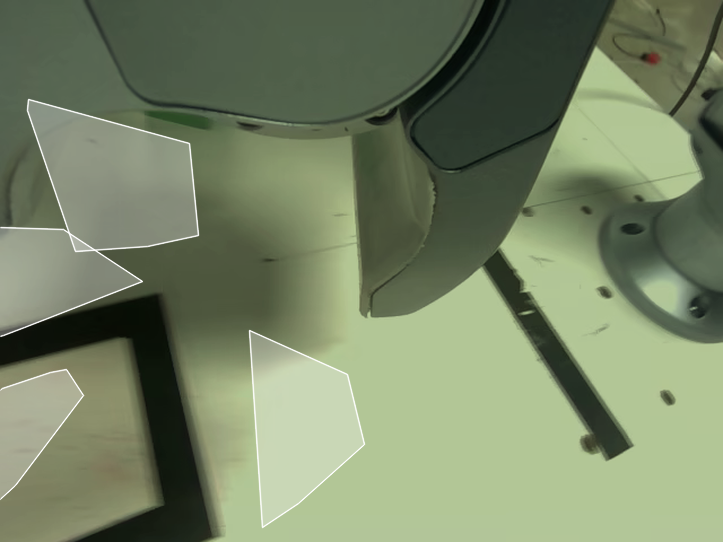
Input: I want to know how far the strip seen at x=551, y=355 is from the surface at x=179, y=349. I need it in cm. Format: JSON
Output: {"value_cm": 18.8}
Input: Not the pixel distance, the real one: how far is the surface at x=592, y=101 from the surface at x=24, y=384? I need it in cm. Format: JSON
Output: {"value_cm": 46.2}
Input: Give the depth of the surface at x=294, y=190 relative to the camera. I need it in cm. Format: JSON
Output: {"value_cm": 25.9}
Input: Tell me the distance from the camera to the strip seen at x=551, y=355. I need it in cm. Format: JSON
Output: {"value_cm": 23.7}
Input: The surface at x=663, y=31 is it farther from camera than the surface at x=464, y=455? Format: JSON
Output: {"value": true}
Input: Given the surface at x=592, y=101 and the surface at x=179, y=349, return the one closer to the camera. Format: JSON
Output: {"value": "surface at x=179, y=349"}
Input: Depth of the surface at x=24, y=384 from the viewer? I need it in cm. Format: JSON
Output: {"value_cm": 17.1}
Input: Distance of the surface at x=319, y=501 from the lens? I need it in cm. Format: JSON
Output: {"value_cm": 17.3}
